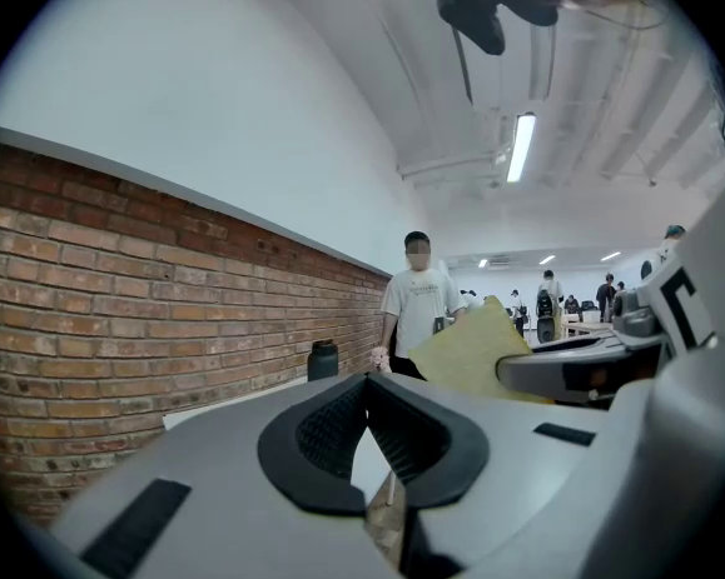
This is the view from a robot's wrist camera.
Can you measure point (328, 149) to point (408, 124), in centimetres? Format: JSON
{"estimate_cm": 167.6}

please estimate depth for point (503, 288)
Use centimetres. Format: JSON
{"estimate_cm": 445.6}

how far away is point (353, 229) from point (228, 324)
Use centimetres. Format: JSON
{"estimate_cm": 84.6}

How far off is point (408, 124) from whoever took this picture, in centimetres? Format: JSON
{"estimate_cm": 180.3}

